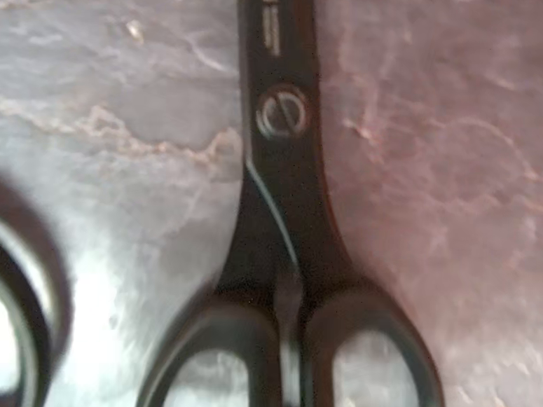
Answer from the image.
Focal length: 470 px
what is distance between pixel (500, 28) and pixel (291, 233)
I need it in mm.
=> around 57 mm
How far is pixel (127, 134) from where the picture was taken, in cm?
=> around 9.1 cm
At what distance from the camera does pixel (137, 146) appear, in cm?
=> around 9.2 cm
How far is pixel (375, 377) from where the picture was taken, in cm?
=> around 11.5 cm
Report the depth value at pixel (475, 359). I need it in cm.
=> around 11.7 cm
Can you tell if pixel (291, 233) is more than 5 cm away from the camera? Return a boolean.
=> true
